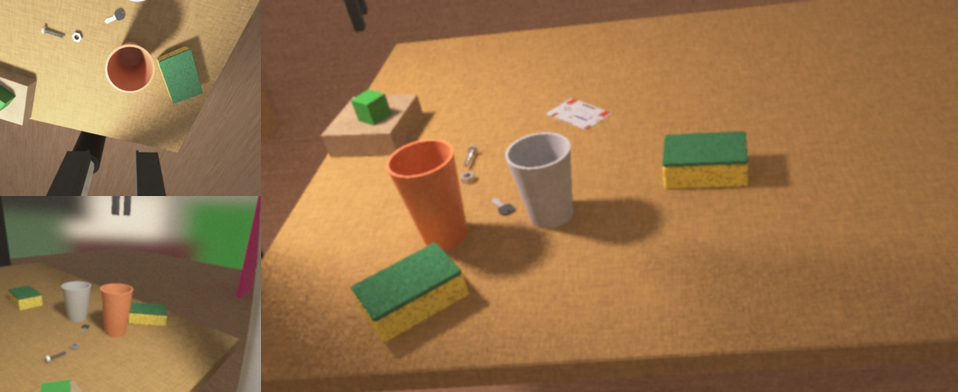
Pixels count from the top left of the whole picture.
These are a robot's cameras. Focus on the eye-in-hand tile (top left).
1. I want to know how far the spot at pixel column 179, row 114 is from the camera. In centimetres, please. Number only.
41.3
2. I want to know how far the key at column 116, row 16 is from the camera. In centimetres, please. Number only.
31.5
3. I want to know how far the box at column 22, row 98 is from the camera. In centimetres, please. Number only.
35.4
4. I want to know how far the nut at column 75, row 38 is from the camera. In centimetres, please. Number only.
33.2
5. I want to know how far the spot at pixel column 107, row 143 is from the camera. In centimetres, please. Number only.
135.5
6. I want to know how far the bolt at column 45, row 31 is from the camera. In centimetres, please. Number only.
32.2
